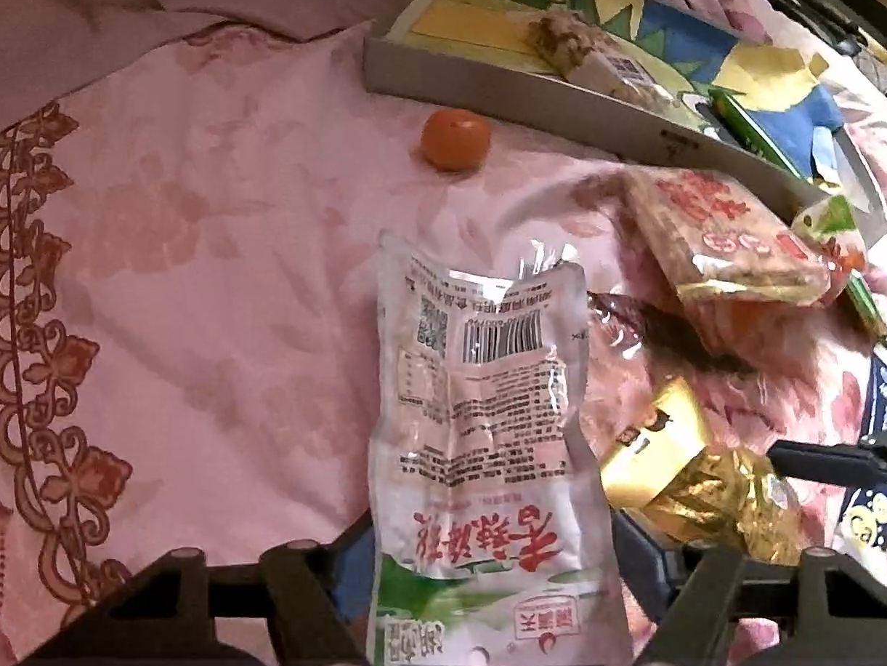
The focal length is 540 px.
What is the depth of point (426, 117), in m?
0.264
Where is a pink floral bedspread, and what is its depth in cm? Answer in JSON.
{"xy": [150, 340], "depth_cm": 16.0}
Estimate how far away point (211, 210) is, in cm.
19.1
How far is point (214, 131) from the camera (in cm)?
20.8
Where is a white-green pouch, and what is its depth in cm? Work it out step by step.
Pixel: (456, 573)
Edges: (370, 454), (593, 456)
Size in pixels = √((593 − 370)² + (456 − 454)²) = 223 px
Physical size ≈ 6.5 cm
Depth = focal length × physical size ÷ size in pixels = 540 × 6.5 ÷ 223 = 15.7 cm
